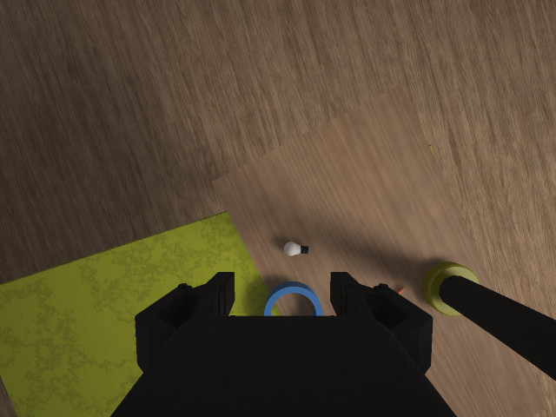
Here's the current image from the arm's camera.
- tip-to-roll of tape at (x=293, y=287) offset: Right by 18 millimeters, down by 101 millimeters and forward by 245 millimeters.
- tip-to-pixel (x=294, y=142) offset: Right by 21 millimeters, up by 141 millimeters and forward by 272 millimeters.
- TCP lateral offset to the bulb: Right by 23 millimeters.
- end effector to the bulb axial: 249 millimeters.
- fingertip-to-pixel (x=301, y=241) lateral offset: Right by 33 millimeters.
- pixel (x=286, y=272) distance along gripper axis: 269 millimeters.
